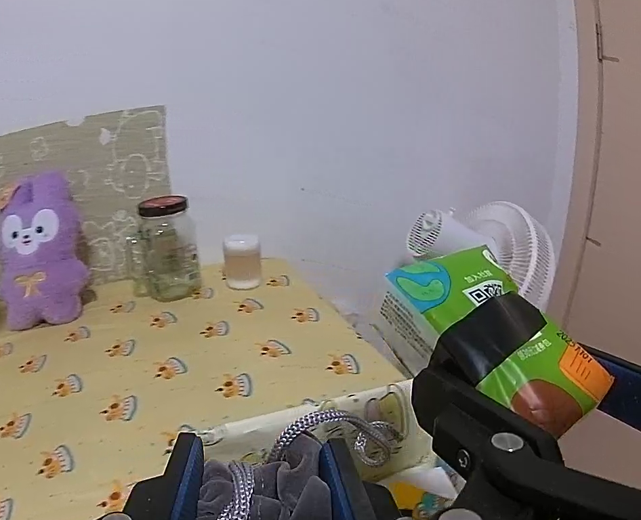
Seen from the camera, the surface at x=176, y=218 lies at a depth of 0.542 meters.
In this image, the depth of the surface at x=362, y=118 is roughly 0.743 meters.
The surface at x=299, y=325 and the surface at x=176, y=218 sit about 0.221 meters from each other.
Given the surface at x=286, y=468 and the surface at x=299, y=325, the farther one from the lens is the surface at x=299, y=325.
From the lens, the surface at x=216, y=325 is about 0.504 meters away.
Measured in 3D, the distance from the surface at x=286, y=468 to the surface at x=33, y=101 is 0.637 meters.
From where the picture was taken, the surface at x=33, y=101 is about 0.485 meters away.
